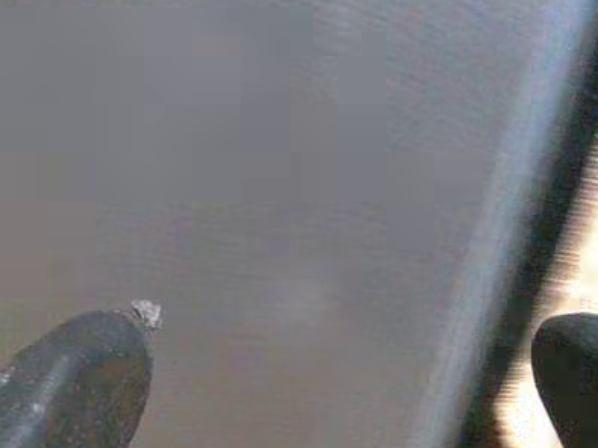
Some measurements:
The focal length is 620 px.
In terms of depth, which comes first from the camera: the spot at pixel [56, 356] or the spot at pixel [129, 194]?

The spot at pixel [56, 356].

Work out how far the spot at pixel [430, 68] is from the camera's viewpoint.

Roughly 161 millimetres.

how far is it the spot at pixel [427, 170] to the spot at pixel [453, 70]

Roughly 26 millimetres.

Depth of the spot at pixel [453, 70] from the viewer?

Roughly 161 millimetres.

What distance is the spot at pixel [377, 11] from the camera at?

Roughly 155 millimetres.

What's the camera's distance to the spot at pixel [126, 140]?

Roughly 160 millimetres.

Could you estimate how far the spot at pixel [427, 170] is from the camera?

Roughly 170 millimetres.

